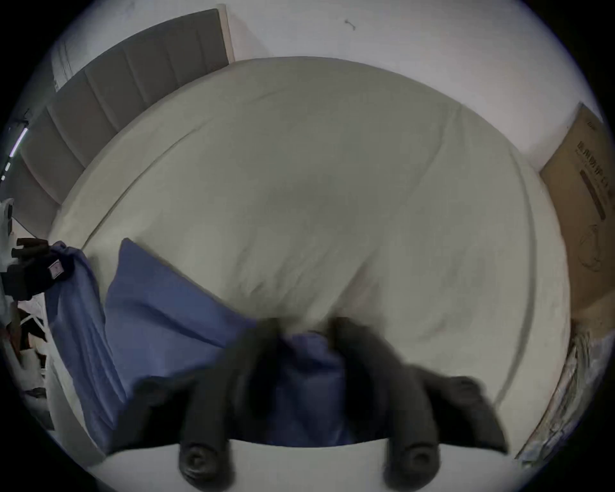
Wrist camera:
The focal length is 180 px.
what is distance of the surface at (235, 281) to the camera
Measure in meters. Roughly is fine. roughly 0.11 m
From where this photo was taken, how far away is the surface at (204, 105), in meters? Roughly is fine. roughly 0.24 m
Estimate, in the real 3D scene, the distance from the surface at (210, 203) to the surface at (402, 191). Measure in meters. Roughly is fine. roughly 0.17 m
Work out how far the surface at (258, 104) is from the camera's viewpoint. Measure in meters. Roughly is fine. roughly 0.22 m
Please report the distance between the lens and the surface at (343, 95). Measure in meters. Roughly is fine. roughly 0.23 m
